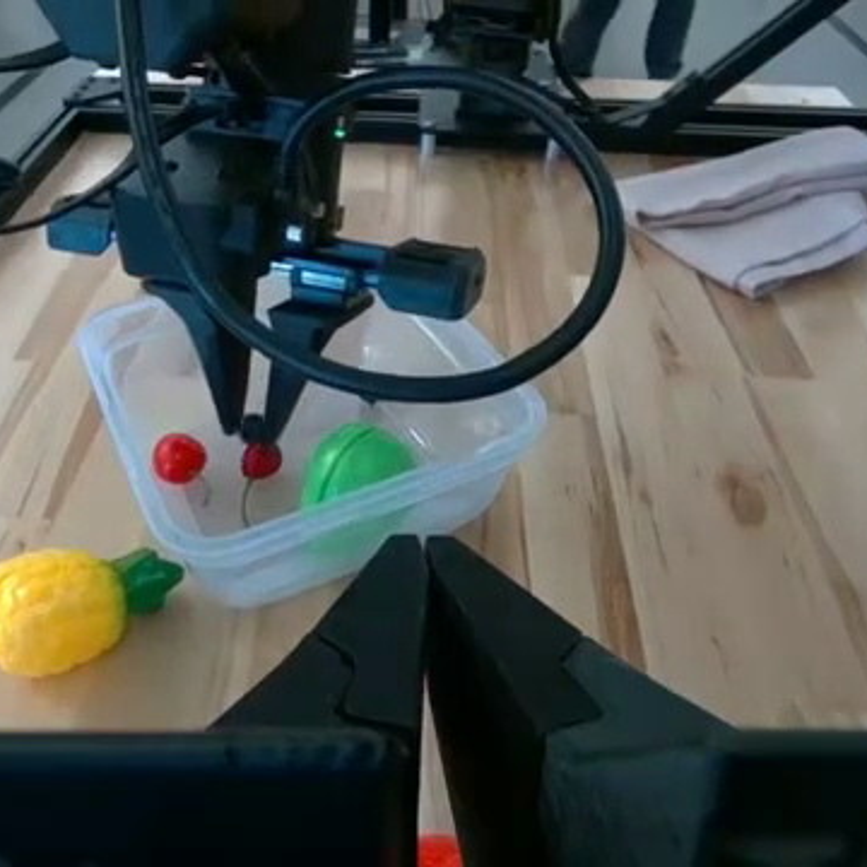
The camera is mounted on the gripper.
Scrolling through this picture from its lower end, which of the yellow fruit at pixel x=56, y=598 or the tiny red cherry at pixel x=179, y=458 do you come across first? the yellow fruit
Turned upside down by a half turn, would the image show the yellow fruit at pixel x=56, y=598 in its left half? no
